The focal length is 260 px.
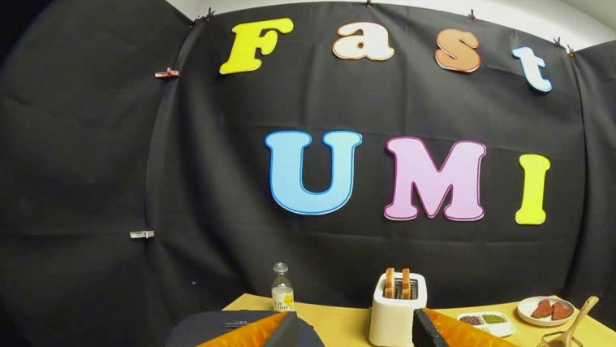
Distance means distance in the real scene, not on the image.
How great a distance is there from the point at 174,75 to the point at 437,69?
3.578ft

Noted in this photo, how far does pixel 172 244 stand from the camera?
86.9 centimetres

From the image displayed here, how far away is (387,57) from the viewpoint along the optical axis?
33.37 inches

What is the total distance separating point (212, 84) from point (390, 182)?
2.689ft

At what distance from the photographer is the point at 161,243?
85.4cm

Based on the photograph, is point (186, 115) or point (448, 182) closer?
point (448, 182)

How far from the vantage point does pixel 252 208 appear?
0.86 m

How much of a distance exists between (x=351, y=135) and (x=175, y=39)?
3.267ft

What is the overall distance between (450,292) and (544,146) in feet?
2.27

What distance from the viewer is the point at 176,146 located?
95.4 cm

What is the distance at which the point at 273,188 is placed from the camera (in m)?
0.86

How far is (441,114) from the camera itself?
780 mm

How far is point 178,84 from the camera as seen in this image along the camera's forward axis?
997mm

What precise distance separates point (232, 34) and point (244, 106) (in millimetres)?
464

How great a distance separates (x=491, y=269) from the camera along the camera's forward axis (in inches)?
26.53

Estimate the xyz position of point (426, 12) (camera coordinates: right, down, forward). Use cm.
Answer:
(44.3, -78.8, 80.6)

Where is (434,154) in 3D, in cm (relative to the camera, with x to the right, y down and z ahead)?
(40.9, -7.6, 77.3)

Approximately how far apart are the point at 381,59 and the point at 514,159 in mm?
640

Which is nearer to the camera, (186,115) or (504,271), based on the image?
(504,271)

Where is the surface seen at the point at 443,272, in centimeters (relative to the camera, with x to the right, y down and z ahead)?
(43.9, 37.1, 71.2)

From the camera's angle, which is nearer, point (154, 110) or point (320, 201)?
point (320, 201)
